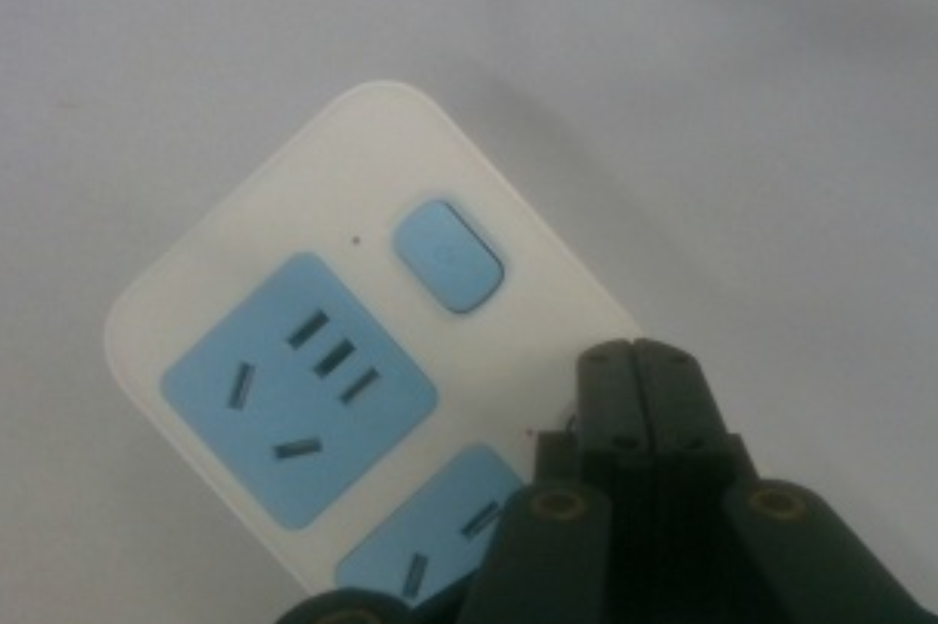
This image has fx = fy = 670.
the blue button at (x=456, y=265) aperture needed: 11 mm
the blue button at (x=456, y=265) len: 18 mm
the blue button at (x=456, y=265) range from camera: 108 mm
